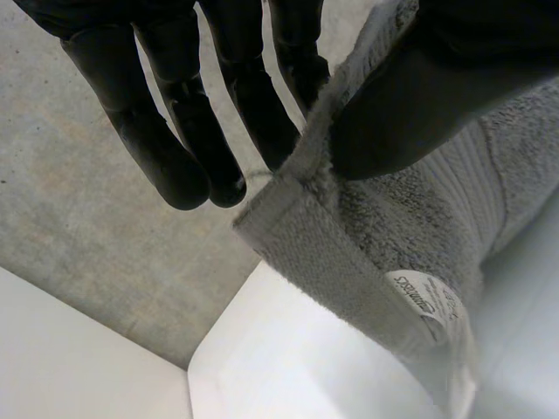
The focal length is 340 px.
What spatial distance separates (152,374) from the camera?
615 mm

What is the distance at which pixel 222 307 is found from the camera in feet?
2.406

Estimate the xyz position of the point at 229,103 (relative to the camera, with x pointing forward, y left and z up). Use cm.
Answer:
(70.4, 10.5, 22.4)

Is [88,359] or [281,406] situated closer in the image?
[281,406]

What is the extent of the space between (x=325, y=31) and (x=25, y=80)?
59.2cm

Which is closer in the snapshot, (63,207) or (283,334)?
(283,334)

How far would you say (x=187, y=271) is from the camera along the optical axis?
2.308ft

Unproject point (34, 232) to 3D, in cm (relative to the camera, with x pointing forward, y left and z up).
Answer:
(60.9, 44.1, -3.6)

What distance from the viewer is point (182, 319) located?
709 mm

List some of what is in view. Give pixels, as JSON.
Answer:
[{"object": "white label", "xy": [432, 305]}]

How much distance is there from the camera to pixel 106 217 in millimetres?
644

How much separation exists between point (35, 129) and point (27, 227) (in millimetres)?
173

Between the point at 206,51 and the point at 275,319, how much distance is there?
53.0 cm

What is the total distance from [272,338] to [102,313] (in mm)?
366

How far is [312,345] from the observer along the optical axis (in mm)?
419

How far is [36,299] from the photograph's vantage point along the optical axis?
589mm

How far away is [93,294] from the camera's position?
64.9 cm

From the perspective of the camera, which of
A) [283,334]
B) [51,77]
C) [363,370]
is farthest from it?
[51,77]
